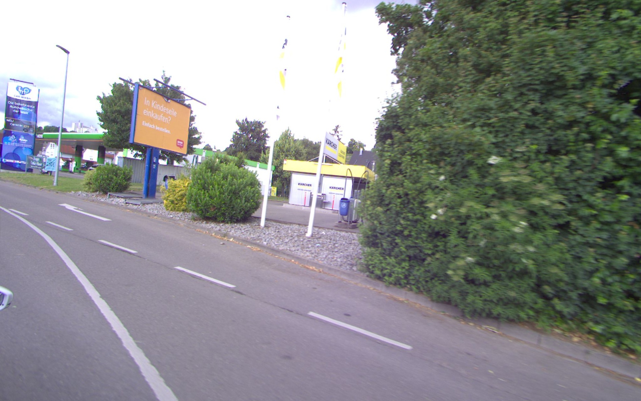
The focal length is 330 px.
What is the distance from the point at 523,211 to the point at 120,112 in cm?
2490

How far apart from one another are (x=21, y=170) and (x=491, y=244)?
37.2 m

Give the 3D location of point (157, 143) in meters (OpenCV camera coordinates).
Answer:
(-8.36, -3.22, 16.73)

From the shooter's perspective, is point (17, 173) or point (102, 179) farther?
point (17, 173)

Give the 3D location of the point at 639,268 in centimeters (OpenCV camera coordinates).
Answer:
(404, 73, 419)

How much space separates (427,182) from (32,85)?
36.3 meters

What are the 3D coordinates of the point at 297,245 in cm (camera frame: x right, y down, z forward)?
(-68, 97, 933)

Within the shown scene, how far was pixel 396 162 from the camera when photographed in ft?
20.6

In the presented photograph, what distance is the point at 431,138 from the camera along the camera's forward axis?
5.43m

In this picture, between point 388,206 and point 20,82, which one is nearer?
point 388,206

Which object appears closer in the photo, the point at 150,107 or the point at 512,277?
the point at 512,277

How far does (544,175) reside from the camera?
4.30m

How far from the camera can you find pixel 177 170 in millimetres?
27923

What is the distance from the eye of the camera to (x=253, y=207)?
484 inches

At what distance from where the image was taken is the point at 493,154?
4684mm

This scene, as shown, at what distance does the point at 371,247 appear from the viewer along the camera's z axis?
6738 mm

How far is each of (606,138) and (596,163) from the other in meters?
0.30

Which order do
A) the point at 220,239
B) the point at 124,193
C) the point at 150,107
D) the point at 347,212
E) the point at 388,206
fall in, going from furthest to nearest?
1. the point at 124,193
2. the point at 150,107
3. the point at 347,212
4. the point at 220,239
5. the point at 388,206

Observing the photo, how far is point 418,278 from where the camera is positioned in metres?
5.79

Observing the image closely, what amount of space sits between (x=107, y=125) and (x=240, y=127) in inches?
1354

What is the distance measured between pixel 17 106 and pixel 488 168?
3739 cm

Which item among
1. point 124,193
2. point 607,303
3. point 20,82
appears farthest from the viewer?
point 20,82

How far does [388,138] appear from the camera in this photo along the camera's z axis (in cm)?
668
